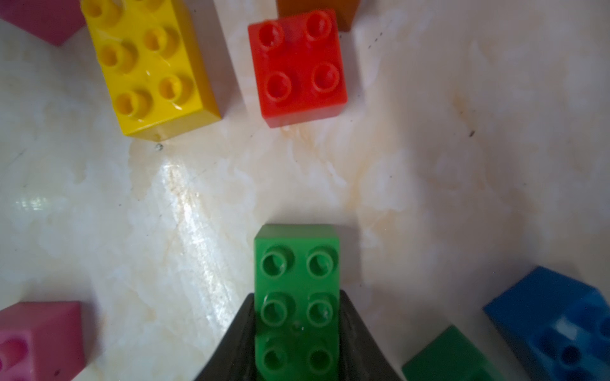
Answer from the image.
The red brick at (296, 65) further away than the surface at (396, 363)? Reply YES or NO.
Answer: NO
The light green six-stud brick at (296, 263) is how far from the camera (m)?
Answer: About 0.080 m
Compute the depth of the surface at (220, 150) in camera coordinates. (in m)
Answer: About 0.097 m
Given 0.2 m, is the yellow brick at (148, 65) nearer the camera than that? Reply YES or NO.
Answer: YES
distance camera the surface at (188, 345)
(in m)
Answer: About 0.100 m
